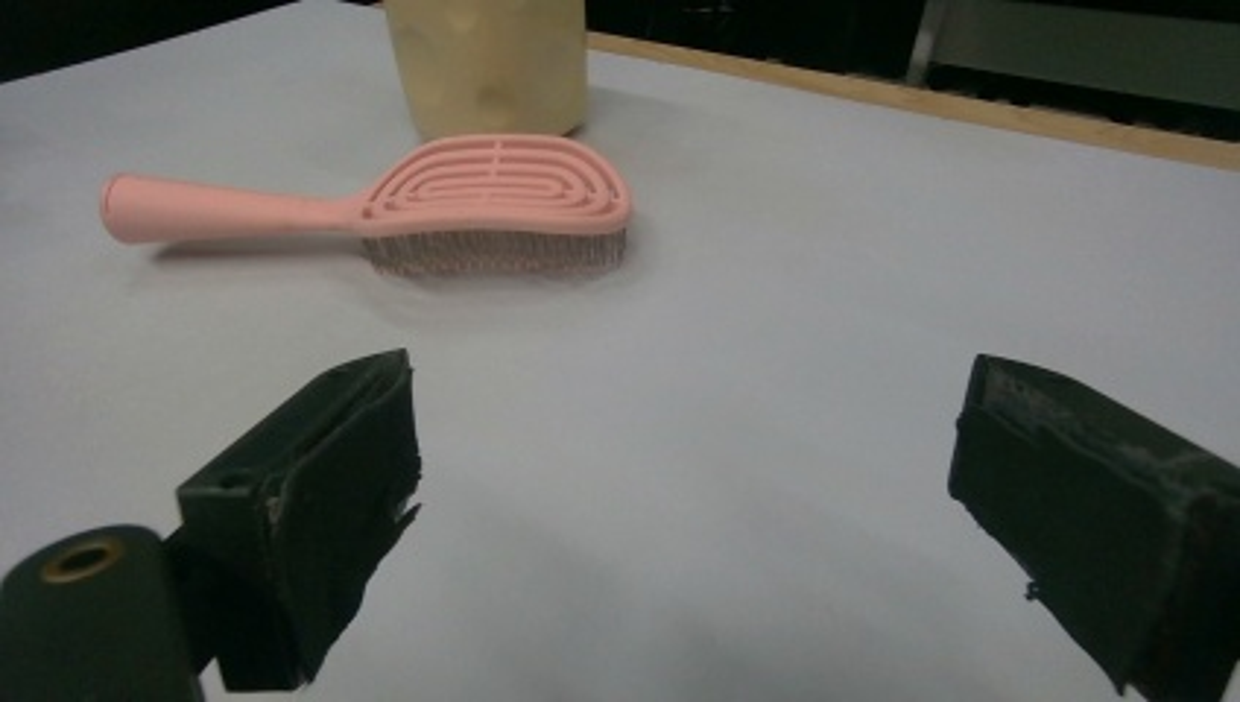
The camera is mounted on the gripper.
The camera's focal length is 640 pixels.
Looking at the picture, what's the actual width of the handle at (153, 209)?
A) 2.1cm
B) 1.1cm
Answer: A)
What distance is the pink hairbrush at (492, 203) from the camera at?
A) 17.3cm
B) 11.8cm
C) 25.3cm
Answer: C)
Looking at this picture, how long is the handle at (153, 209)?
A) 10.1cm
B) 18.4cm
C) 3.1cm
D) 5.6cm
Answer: A)
